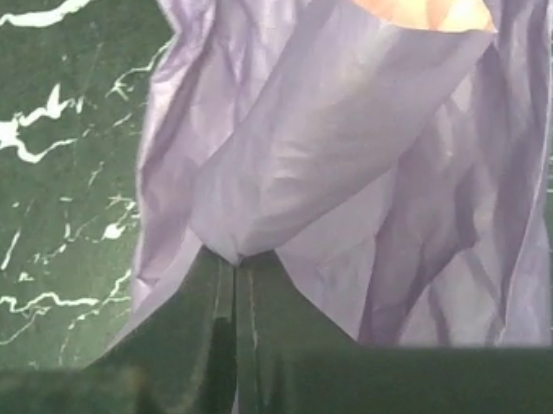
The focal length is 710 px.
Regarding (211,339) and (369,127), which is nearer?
(211,339)

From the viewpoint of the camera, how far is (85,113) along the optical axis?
0.280 m

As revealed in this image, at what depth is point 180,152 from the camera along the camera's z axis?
0.853ft

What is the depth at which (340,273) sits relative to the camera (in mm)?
224

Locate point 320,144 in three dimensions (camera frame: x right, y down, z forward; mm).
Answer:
(7, -10, 112)

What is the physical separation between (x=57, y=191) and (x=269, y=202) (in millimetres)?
185

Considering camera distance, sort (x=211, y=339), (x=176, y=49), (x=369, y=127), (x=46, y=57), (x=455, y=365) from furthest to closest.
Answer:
(x=46, y=57)
(x=176, y=49)
(x=369, y=127)
(x=211, y=339)
(x=455, y=365)

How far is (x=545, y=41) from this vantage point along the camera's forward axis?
0.244m

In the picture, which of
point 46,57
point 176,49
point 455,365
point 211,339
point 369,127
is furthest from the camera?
point 46,57

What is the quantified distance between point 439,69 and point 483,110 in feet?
0.476

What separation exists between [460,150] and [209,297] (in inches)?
6.30

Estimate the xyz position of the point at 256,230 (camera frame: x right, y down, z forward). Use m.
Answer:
(-0.004, 0.004, 0.123)

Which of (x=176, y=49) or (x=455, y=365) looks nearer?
(x=455, y=365)

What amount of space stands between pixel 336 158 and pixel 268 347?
0.039m

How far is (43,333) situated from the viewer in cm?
28.4

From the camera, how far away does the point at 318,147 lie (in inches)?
4.42

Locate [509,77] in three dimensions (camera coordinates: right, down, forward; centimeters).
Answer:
(7.9, -4.5, 24.2)

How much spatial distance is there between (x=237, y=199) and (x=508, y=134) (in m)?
0.151

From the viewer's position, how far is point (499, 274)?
247 mm

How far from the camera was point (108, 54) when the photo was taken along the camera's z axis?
0.913 ft

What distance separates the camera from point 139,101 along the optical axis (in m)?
0.277
